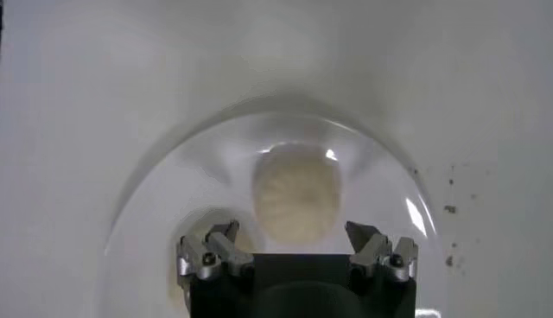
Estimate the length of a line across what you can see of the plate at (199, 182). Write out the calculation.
Real span ≈ 29.4 cm
Edges: (120, 215), (431, 214)
Span in the image = √((431 − 120)² + (215 − 214)²) = 311 px
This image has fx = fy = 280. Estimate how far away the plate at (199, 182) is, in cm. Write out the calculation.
Distance from the camera = focal length × real span / span in the image = 280 × 29.4 / 311 = 26.5 cm
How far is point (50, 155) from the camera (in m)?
0.25
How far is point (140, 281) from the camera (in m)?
0.25
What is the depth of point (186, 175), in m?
0.25
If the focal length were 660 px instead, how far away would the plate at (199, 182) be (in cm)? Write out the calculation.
Distance from the camera = focal length × real span / span in the image = 660 × 29.4 / 311 = 62.4 cm
